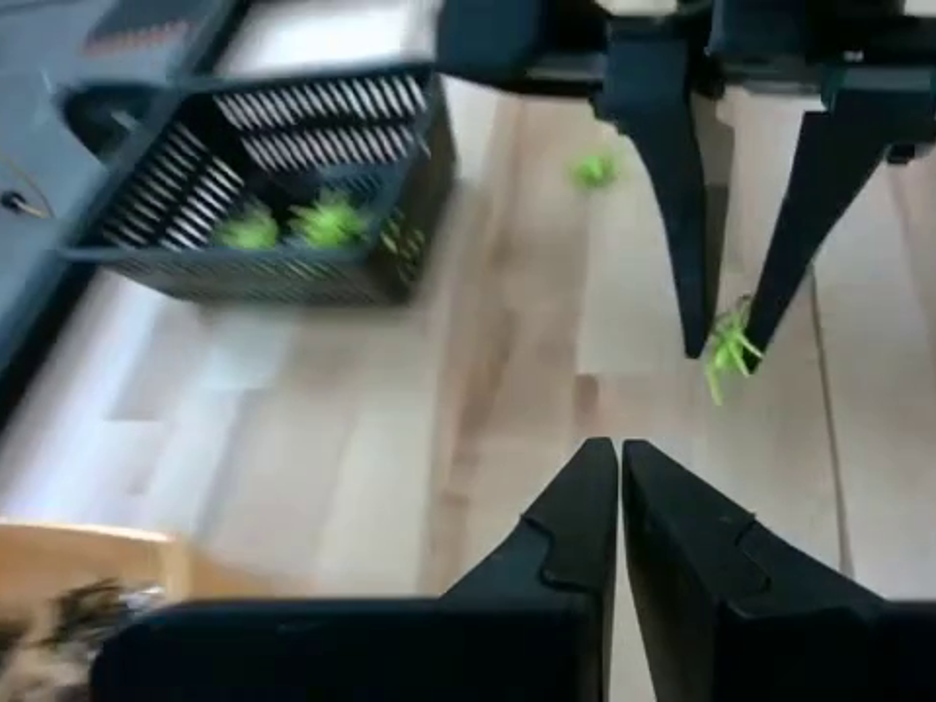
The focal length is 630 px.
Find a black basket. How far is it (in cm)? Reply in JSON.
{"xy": [246, 145], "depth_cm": 33.0}
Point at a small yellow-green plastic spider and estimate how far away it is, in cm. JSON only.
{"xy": [732, 344], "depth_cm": 19.3}
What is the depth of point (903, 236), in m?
0.231
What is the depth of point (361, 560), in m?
0.217
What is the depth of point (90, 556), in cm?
22.0
